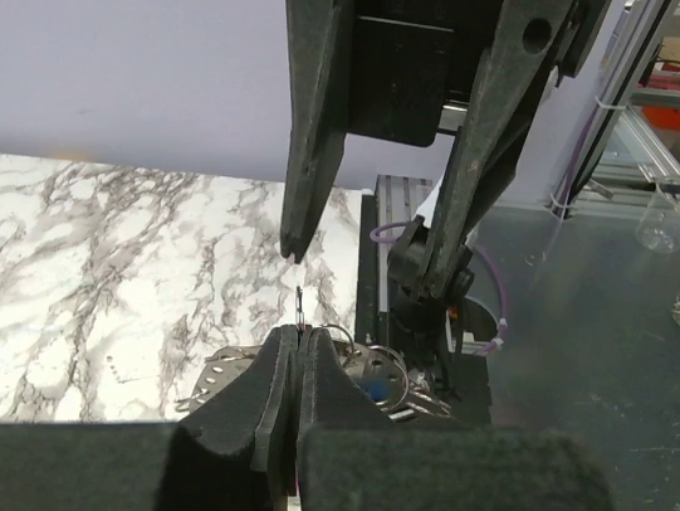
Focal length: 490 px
The camera is separated from the surface at (593, 222) by 0.81 m.
The camera is separated from the surface at (543, 369) by 0.58 m.
The camera is separated from the surface at (213, 34) by 0.69 m.
The camera is separated from the surface at (62, 370) by 0.52 m.
